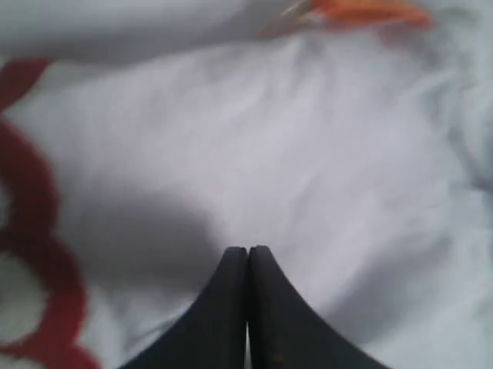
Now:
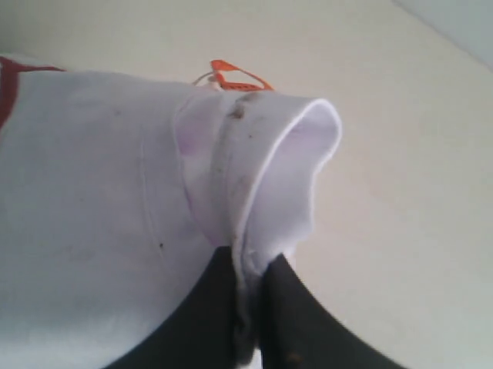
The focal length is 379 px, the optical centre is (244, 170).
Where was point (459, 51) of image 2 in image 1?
out of view
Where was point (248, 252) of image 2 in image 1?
moved
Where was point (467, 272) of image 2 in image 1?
[447, 224]
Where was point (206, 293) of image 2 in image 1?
on the gripper
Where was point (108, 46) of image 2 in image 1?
out of view
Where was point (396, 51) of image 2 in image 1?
out of view
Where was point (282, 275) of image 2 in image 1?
on the gripper
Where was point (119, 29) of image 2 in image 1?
out of view
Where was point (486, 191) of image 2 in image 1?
[467, 76]
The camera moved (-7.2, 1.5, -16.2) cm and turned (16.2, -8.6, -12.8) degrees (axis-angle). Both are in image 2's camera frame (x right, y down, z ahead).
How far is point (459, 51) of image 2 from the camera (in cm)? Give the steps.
Same point in image 1: out of view, so can't triangulate
Depth ≈ 35.7 cm
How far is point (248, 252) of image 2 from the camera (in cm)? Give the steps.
Same point in image 1: it moved, so can't triangulate
Depth ≈ 10.8 cm
